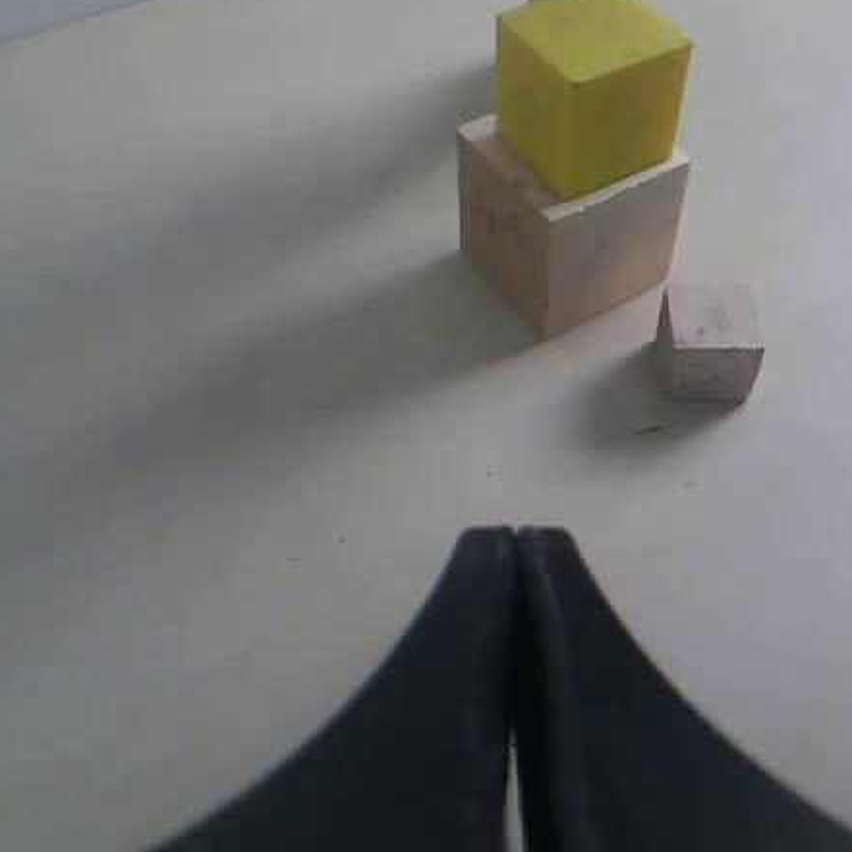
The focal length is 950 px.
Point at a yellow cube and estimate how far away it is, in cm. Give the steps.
Position in the image: (592, 68)
Edge pixels: (500, 92), (685, 88)
Apparent span = √((685 - 500)² + (92 - 88)²) = 185 px
True span ≈ 8.0 cm
Distance = focal length × true span / apparent span = 950 × 8.0 / 185 = 41.1 cm
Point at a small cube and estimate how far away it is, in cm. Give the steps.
Position in the image: (708, 340)
Edge pixels: (708, 400), (712, 286)
Apparent span = √((712 - 708)² + (400 - 286)²) = 114 px
True span ≈ 5.3 cm
Distance = focal length × true span / apparent span = 950 × 5.3 / 114 = 44.2 cm
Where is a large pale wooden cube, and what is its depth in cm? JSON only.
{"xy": [567, 261], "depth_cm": 43.6}
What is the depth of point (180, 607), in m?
0.377
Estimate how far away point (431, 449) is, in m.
0.428
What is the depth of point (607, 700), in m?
0.078
